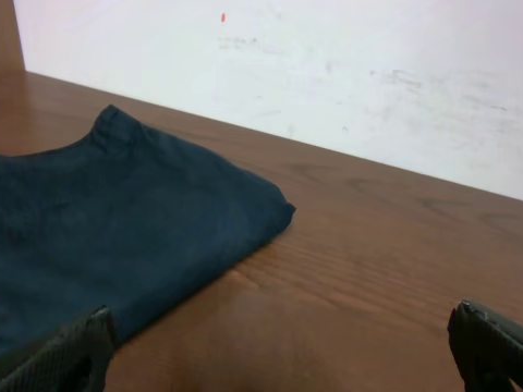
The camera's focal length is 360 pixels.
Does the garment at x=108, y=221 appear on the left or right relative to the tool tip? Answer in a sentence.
To bring the tool in line with the garment at x=108, y=221, nudge it left.
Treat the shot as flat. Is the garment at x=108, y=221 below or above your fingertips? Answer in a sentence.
The garment at x=108, y=221 appears above the fingertips in the shot.
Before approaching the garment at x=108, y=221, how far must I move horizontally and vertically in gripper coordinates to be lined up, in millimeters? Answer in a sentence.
The in-plane displacement from the gripper axis to the garment at x=108, y=221 amounts to 153 millimeters left and 83 millimeters down.
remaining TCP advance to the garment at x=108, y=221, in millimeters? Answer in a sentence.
The fingertips would draw level with the garment at x=108, y=221 after a forward move of 197 millimeters.
